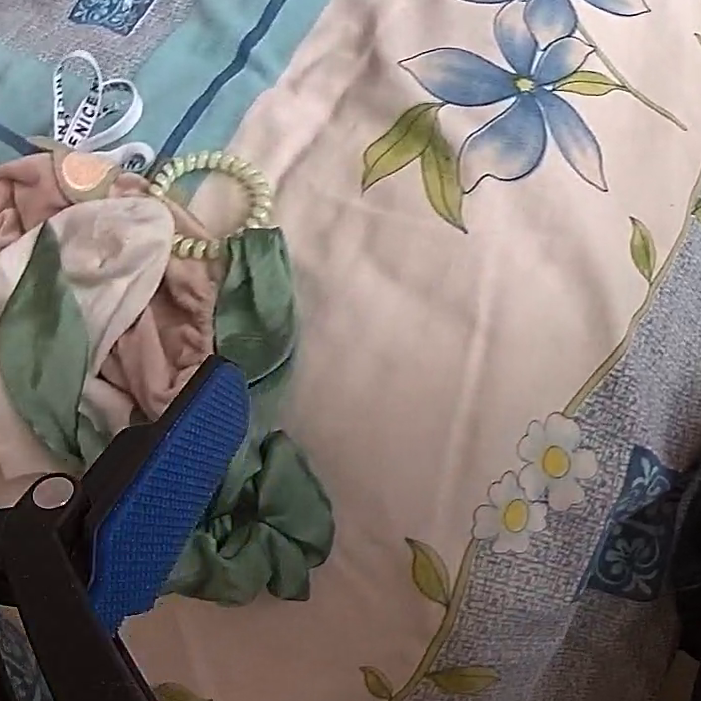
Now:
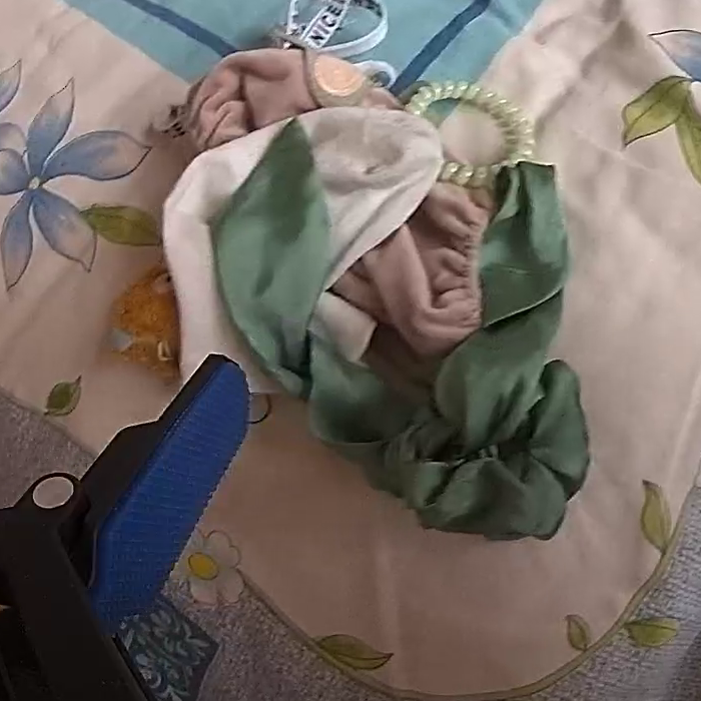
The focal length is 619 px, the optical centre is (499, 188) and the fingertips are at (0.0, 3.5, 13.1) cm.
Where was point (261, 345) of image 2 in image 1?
[45, 432]
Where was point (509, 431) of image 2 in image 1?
[231, 502]
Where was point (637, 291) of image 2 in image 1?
[375, 347]
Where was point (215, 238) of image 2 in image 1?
out of view
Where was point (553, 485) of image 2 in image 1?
[291, 551]
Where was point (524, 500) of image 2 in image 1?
[230, 572]
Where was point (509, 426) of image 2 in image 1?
[231, 497]
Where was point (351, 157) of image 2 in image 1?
[88, 253]
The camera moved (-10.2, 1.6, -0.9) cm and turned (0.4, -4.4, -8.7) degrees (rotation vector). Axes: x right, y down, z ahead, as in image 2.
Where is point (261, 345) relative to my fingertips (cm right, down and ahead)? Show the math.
Match in image 1: (45, 432)
Lens distortion: too large to triangulate
Depth by eye ~ 22.1 cm
Right of the camera ~ -9.2 cm
Down from the camera ~ 6.1 cm
Offset = (right, down, depth) - fingertips = (-9.2, 6.1, 22.1) - (0.0, 3.5, 13.1) = (-9.2, 2.6, 9.0) cm
Between the fingers? no
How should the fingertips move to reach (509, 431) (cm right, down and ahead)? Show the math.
Match in image 1: (231, 502)
Lens distortion: too large to triangulate
Depth by eye ~ 20.0 cm
Right of the camera ~ 0.3 cm
Down from the camera ~ 8.3 cm
Offset = (right, down, depth) - fingertips = (0.3, 8.3, 20.0) - (0.0, 3.5, 13.1) = (0.3, 4.8, 6.9) cm
Between the fingers? no
